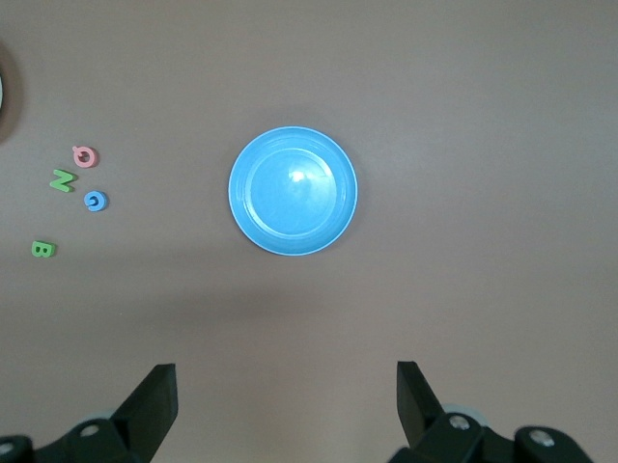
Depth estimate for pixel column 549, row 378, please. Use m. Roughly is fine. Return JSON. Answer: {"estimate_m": 0.63}
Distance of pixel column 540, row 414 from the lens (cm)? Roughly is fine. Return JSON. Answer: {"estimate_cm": 63}
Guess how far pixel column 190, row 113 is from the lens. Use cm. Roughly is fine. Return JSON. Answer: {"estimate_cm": 58}
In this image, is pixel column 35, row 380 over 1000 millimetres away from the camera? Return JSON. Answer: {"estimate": false}
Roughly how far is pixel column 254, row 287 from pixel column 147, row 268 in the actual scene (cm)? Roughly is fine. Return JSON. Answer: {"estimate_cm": 18}
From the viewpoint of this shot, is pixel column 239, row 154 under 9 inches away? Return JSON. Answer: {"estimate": false}
